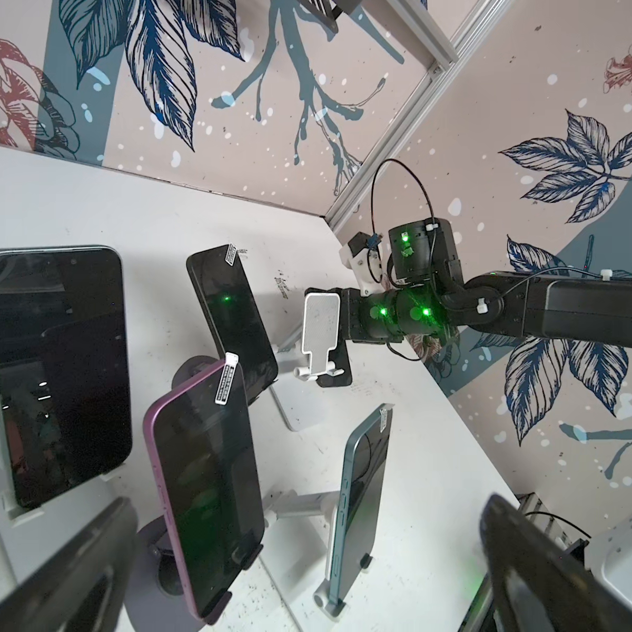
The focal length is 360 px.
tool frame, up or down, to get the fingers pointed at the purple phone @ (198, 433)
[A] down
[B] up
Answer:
[A] down
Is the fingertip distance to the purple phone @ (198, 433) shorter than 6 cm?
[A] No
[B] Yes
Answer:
[A] No
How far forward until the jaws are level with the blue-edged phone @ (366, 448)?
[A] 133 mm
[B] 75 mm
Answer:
[A] 133 mm
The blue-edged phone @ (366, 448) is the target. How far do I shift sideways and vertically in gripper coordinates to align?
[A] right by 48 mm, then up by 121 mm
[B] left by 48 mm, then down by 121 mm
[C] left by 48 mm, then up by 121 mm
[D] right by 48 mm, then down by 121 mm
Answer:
[D] right by 48 mm, then down by 121 mm
